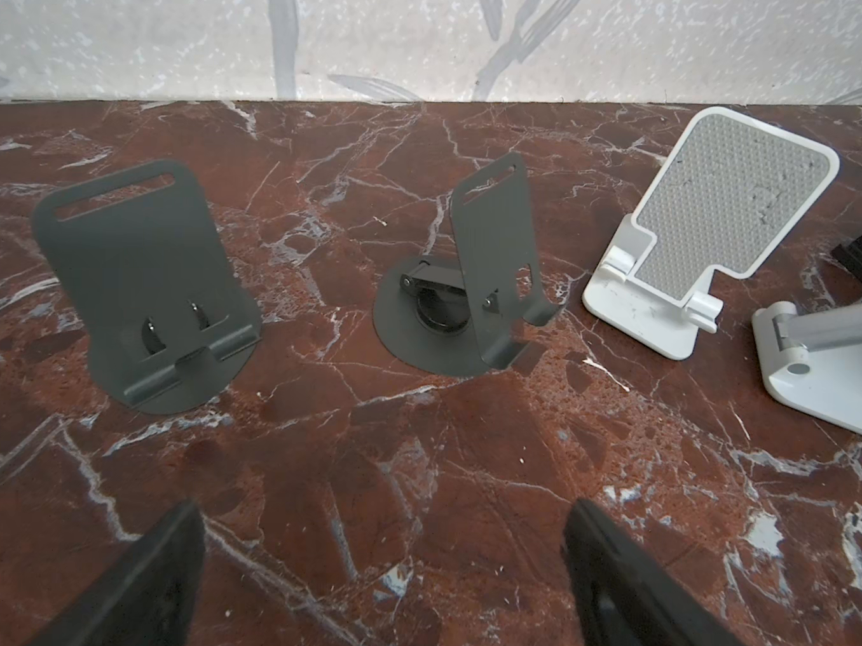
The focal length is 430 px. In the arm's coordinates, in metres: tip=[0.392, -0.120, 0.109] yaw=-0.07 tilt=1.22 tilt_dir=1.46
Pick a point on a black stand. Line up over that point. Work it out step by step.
Black stand: pixel (168, 313)
Spot straight below the gripper: (359, 602)
Error right in the picture: about -0.088 m
Error up in the picture: about 0.087 m
Picture right, in the arm's axes = (cos(yaw), sin(yaw)) = (cos(-0.07), sin(-0.07)) = (0.998, -0.070)
Picture up, in the arm's axes = (-sin(yaw), cos(yaw)) = (0.070, 0.998)
Move = error right * picture right + error up * picture up = -0.088 * (0.998, -0.070) + 0.087 * (0.070, 0.998) = (-0.082, 0.093) m
New position = tip + move = (0.392, -0.120) + (-0.082, 0.093) = (0.310, -0.027) m
Length of the move = sqrt((-0.082)^2 + 0.093^2) = 0.124 m
Already lined up (within 0.02 m)? 0.124 >= 0.02, so no
